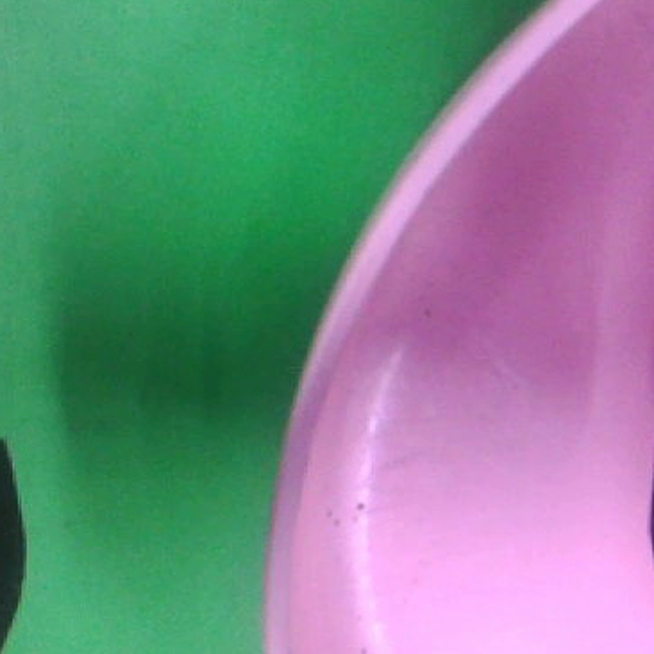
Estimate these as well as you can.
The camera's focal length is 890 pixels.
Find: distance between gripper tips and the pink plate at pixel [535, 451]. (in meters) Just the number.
0.036
